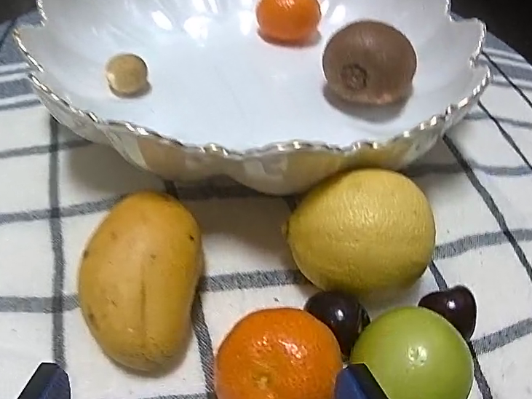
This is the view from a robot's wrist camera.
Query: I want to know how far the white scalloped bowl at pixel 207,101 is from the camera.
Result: 10.4 inches.
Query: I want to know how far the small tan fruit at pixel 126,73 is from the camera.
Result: 10.0 inches.
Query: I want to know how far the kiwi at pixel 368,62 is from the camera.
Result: 8.7 inches.
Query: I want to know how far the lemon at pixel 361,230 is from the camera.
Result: 6.2 inches.
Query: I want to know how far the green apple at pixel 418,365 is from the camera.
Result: 5.1 inches.
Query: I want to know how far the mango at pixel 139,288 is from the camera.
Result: 6.5 inches.
